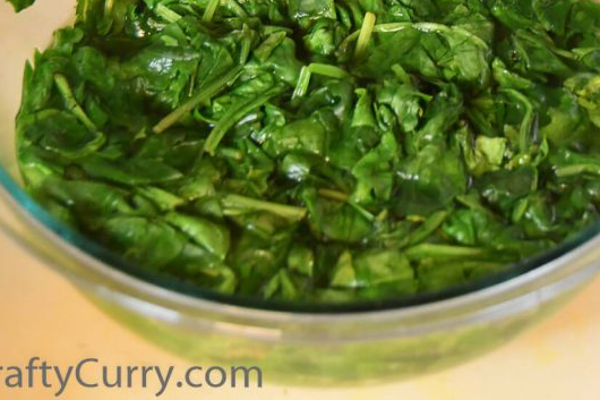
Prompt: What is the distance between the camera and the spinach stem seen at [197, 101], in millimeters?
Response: 605

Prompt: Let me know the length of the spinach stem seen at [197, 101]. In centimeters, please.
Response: 3.4

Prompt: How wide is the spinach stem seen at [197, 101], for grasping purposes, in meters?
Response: 0.003

